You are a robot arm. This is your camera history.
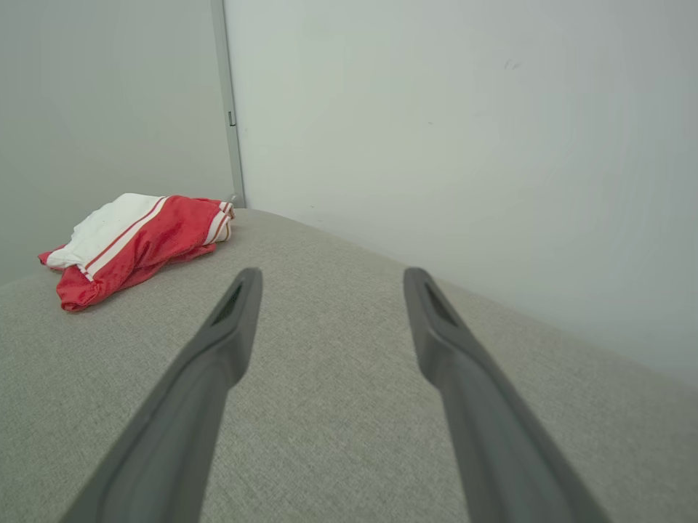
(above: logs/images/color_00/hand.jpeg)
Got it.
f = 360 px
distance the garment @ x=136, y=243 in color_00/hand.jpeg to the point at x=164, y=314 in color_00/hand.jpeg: 10cm
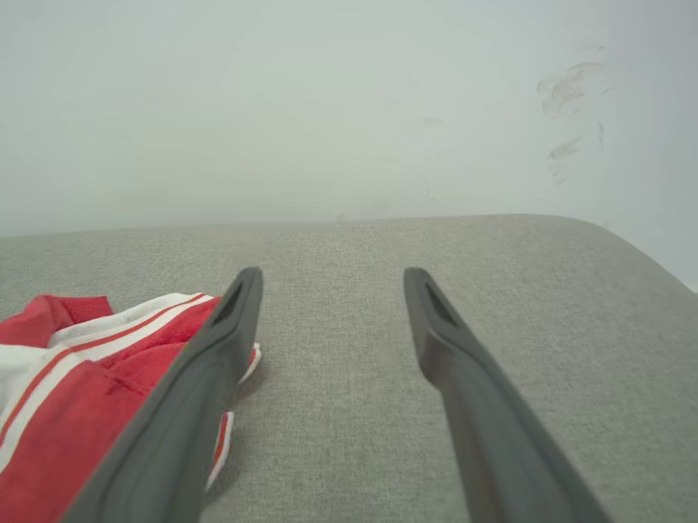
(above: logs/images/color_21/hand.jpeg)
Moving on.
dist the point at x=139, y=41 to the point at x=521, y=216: 56cm
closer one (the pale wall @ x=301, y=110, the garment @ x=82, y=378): the garment
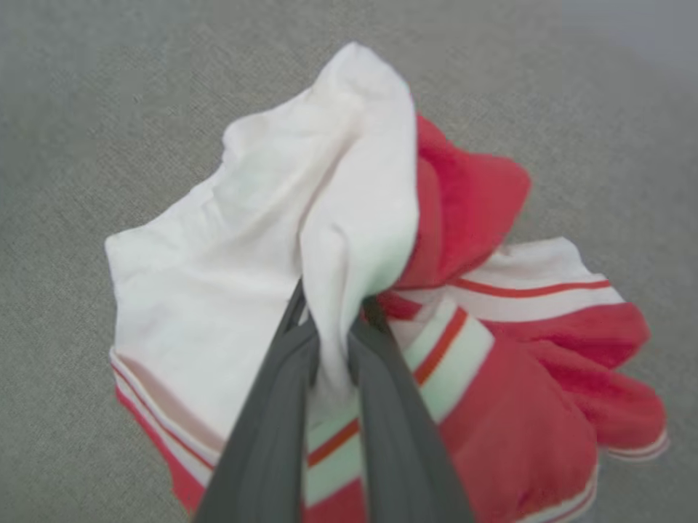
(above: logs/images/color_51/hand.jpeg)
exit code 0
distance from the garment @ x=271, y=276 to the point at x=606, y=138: 23cm
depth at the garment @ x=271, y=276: 12cm
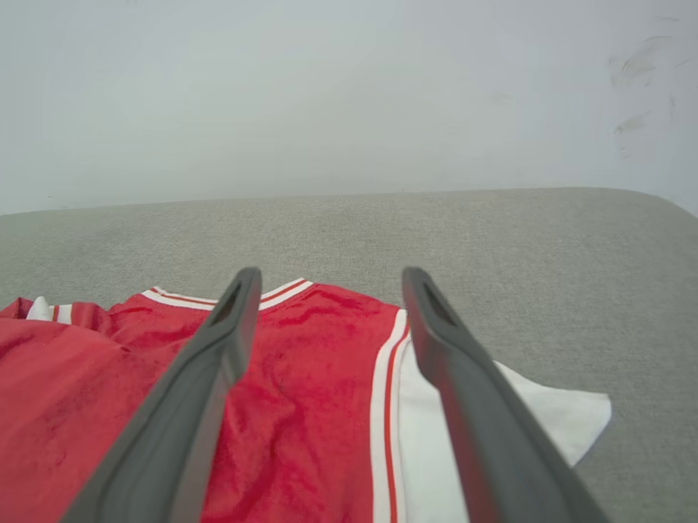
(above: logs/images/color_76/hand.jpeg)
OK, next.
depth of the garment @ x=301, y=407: 22cm
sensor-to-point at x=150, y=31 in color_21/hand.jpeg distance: 45cm
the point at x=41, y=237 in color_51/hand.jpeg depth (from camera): 19cm
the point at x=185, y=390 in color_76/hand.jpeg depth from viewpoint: 7cm
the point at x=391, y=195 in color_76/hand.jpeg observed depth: 47cm
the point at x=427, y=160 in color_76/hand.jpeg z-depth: 62cm
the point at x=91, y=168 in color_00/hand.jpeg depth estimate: 70cm
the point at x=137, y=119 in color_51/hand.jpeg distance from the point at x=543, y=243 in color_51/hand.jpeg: 25cm
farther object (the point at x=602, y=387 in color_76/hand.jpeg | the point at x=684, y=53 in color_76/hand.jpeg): the point at x=684, y=53 in color_76/hand.jpeg
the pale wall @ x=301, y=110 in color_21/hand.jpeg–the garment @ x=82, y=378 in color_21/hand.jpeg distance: 47cm
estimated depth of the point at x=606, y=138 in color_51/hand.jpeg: 22cm
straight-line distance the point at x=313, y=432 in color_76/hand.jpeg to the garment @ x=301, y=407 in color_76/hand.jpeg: 2cm
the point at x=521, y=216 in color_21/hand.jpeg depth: 45cm
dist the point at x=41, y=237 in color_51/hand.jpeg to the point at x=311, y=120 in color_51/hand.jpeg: 19cm
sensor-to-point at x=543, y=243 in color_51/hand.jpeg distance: 19cm
